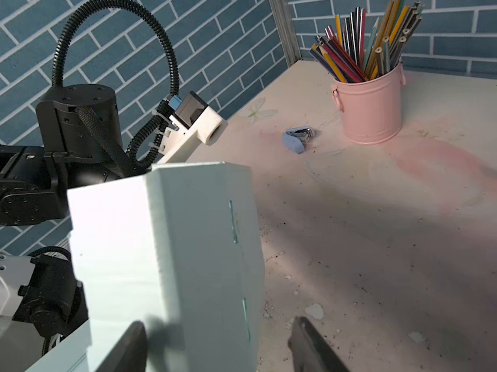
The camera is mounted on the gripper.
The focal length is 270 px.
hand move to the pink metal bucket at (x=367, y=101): 23.7 centimetres to the right, 0.5 centimetres up, 35.1 centimetres forward
